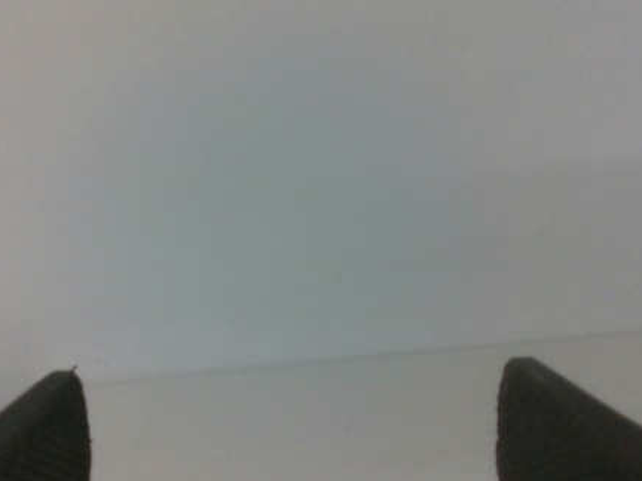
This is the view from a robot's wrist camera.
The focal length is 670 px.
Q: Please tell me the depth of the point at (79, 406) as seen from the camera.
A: 11.1 centimetres
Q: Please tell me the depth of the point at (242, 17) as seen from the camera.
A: 57.5 centimetres
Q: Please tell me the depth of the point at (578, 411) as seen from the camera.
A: 9.7 centimetres
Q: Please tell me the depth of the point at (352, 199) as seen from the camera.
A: 63.5 centimetres
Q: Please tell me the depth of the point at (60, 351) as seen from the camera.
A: 64.6 centimetres
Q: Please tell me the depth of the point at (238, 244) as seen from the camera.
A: 63.4 centimetres
